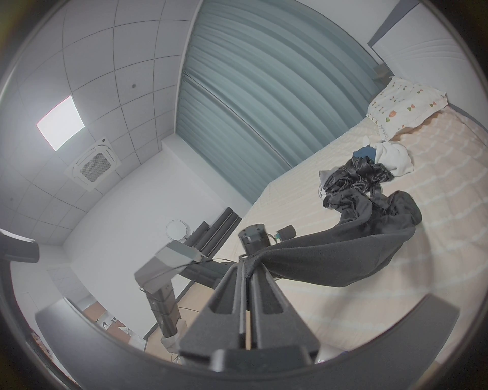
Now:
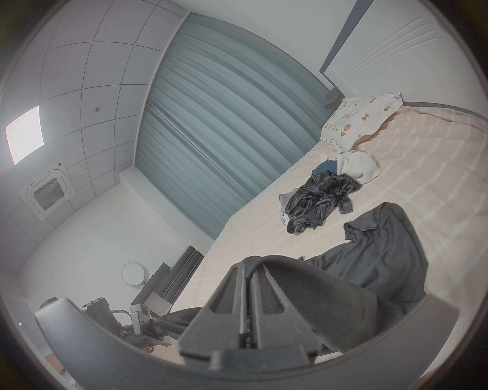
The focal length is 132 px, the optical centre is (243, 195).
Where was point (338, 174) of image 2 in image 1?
[375, 162]
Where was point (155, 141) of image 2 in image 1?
[195, 109]
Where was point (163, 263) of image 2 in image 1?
[203, 222]
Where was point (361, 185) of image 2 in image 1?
[393, 177]
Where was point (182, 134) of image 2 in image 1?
[222, 101]
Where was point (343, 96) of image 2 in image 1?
[392, 74]
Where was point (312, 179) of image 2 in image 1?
[352, 161]
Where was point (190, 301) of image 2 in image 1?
[229, 255]
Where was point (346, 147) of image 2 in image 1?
[388, 134]
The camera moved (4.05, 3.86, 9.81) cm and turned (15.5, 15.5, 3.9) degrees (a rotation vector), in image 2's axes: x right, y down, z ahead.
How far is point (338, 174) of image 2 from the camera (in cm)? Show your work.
In image 1: (375, 162)
Lens distortion: too large to triangulate
Estimated depth ≈ 40.4 cm
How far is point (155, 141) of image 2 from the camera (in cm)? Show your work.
In image 1: (195, 109)
Lens distortion: too large to triangulate
Estimated depth ≈ 209.9 cm
